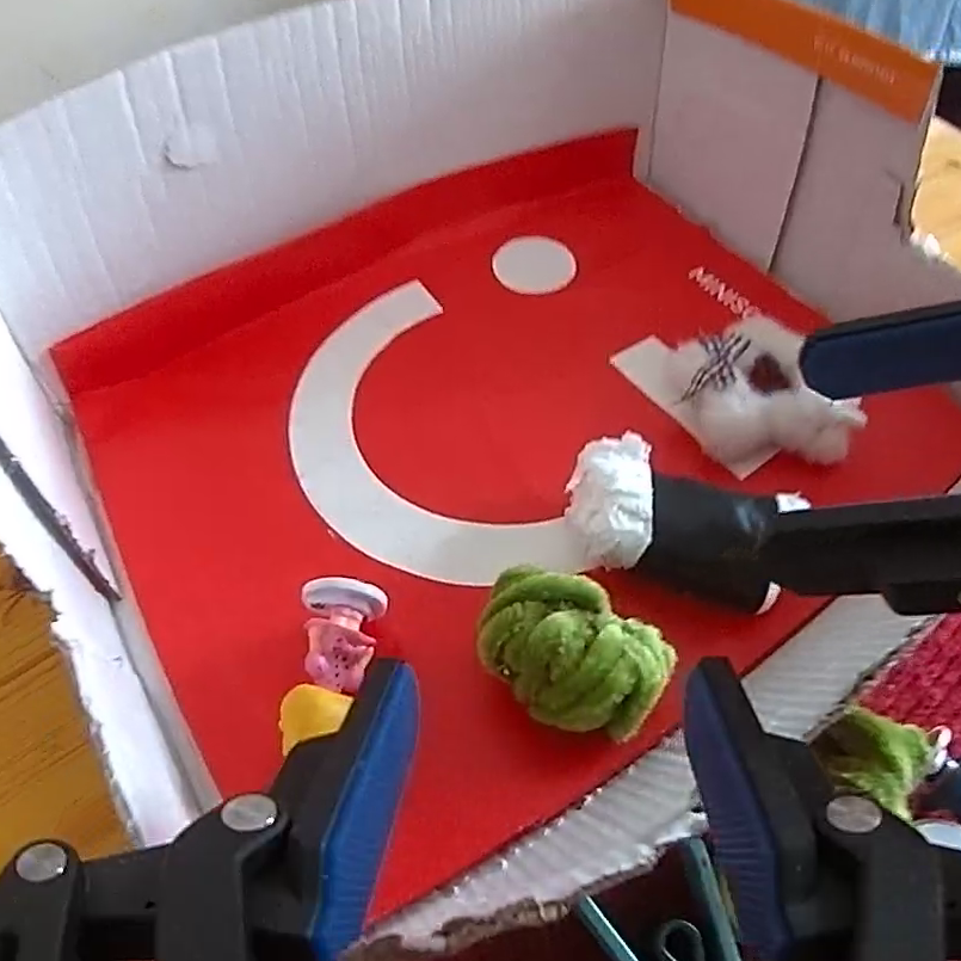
If a level laser beam moves upward across the image from its bottom, which of the checked bow or the green fluffy ball does it cross first? The green fluffy ball
If you tore the picture into two strips with a vertical tear separating the checked bow from the green fluffy ball, which strip would the checked bow be on, the left or right strip? Right
In a pixel editor, which arrow, left or right, would you hold to drag a marker placed on the checked bow over to the green fluffy ball? Left
A horizontal line sweeps down the photo from the top edge. Which of the green fluffy ball or the checked bow does it touch first? The checked bow
To centre the white cardboard box seen at (x=310, y=141) by extending the frame, which side should I extend, right or left? Left
Relative to the green fluffy ball, does the checked bow belong to the background or the foreground of the shot? The background
